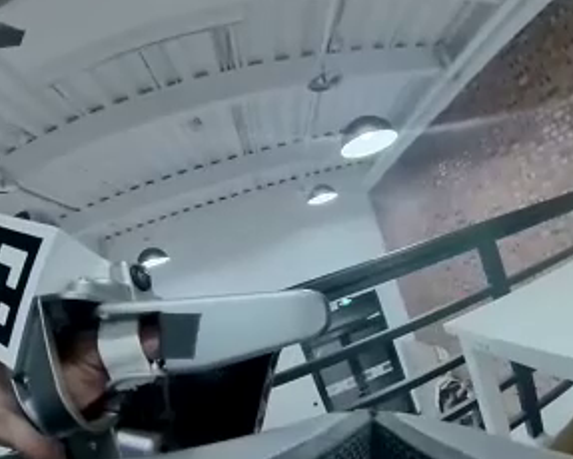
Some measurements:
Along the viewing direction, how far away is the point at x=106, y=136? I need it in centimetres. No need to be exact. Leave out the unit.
261
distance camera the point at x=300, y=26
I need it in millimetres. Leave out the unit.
2341
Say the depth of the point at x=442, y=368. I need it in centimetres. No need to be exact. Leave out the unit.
78
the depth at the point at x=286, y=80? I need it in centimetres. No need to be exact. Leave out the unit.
268
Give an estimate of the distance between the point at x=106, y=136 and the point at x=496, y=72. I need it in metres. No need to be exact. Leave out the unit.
3.39
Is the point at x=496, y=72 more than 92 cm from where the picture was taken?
Yes.
